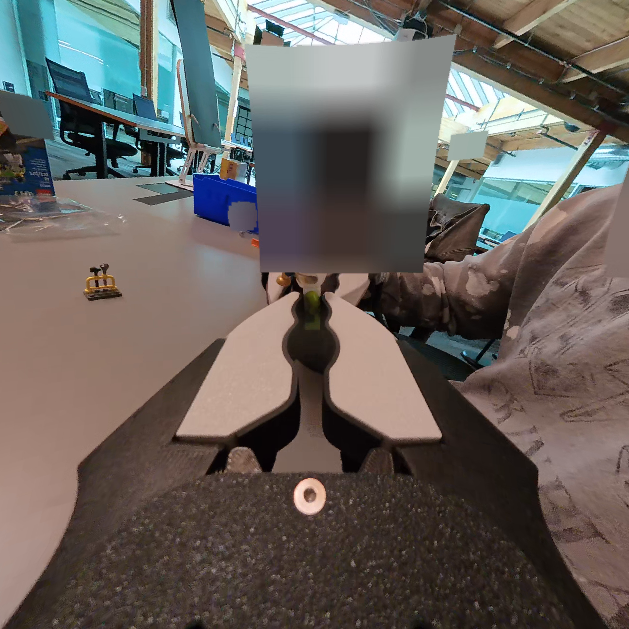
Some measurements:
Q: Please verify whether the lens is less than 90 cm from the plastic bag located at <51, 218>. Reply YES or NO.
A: YES
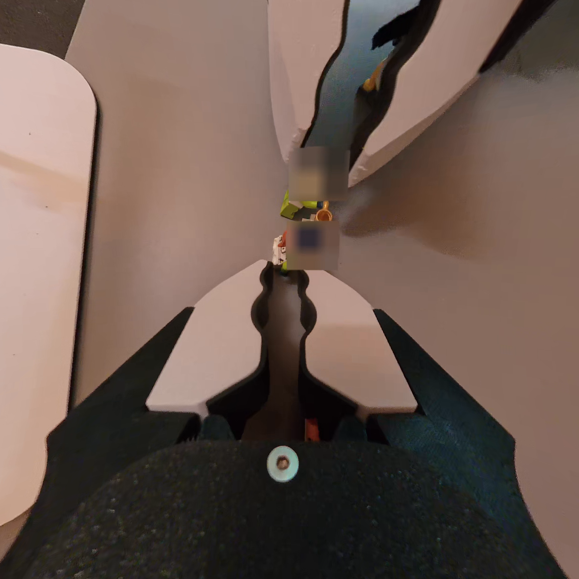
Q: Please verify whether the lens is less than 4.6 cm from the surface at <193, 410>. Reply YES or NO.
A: NO
